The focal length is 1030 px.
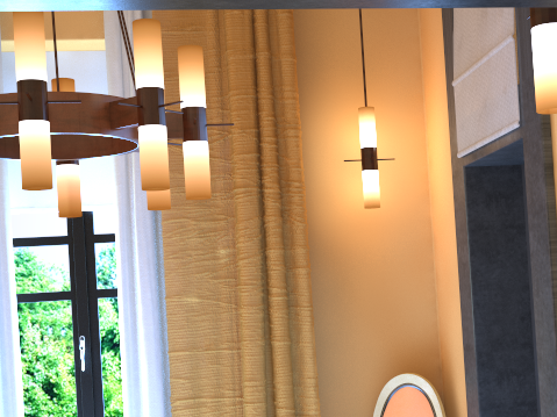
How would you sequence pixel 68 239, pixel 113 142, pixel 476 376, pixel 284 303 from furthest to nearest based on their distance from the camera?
pixel 68 239 > pixel 284 303 > pixel 476 376 > pixel 113 142

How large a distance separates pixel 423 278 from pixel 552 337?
1.88 meters

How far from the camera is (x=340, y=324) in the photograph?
18.2ft

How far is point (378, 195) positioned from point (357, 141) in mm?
402

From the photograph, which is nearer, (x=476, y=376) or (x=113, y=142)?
(x=113, y=142)

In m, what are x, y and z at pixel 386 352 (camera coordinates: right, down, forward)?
(0.59, 0.79, 5.57)

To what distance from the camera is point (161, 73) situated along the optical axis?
332cm

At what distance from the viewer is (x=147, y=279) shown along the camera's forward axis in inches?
210

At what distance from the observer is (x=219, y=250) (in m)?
5.40

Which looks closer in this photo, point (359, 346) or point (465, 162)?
point (465, 162)

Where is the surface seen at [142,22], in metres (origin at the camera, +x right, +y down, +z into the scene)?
(-0.42, -0.58, 3.31)

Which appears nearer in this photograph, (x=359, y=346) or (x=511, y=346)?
(x=511, y=346)

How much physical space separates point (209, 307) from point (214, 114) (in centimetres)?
100

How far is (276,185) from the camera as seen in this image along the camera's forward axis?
5.38 m

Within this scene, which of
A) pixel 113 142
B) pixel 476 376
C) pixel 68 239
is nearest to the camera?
pixel 113 142

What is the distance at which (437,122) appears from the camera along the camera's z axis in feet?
17.9

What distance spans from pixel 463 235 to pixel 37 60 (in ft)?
8.07

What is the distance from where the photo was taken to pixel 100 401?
18.5ft

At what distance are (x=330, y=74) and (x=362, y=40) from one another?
29 centimetres

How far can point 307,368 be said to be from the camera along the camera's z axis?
5328 mm

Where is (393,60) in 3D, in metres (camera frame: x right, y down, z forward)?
(0.64, -0.82, 5.73)

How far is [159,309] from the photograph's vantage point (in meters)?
5.41

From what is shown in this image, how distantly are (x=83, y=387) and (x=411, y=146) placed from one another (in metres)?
2.21
